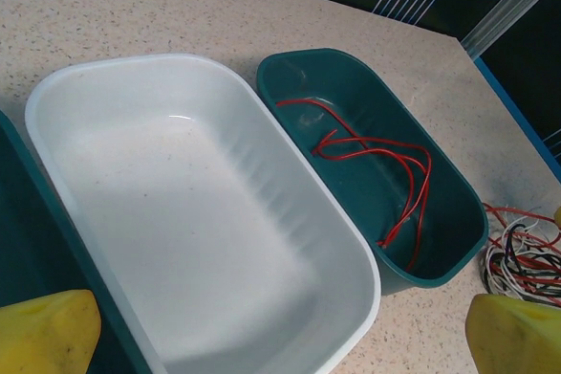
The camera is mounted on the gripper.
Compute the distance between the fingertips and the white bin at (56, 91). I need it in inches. 8.7in.
